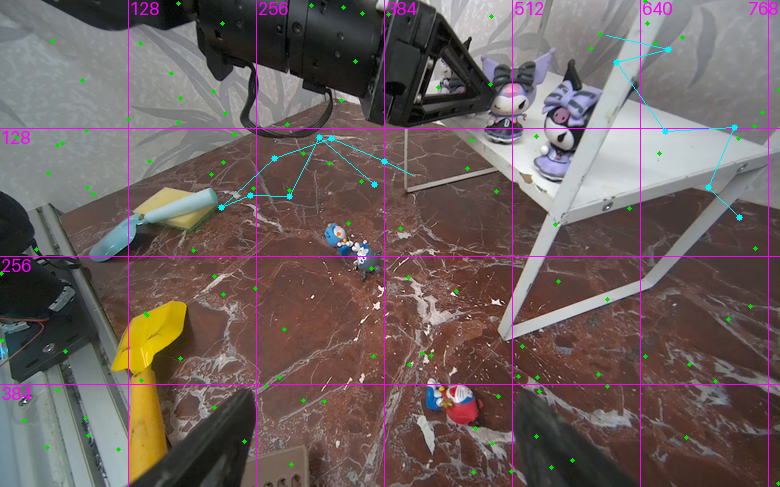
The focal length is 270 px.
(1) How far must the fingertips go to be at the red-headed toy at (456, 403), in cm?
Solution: Around 16.9 cm
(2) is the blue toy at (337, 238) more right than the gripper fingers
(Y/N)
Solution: N
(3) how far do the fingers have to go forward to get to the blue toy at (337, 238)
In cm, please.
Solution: Around 29.1 cm
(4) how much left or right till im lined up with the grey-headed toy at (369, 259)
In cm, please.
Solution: 1.1 cm left
